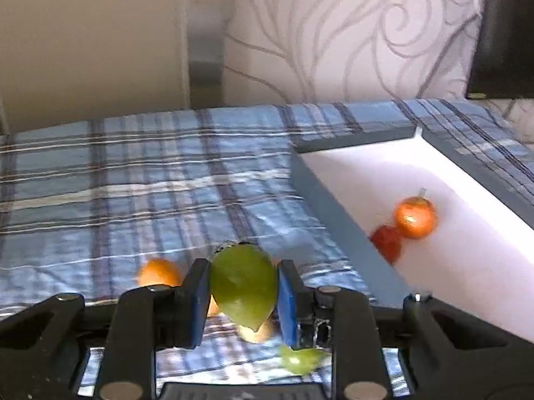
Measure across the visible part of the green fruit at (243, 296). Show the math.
Physical size ≈ 3.0 cm
Opposite edges: (243, 243), (243, 325)
Apparent size = 325 − 243 = 82 px
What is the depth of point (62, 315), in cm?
8.5
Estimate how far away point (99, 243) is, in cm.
34.2
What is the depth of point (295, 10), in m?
0.612
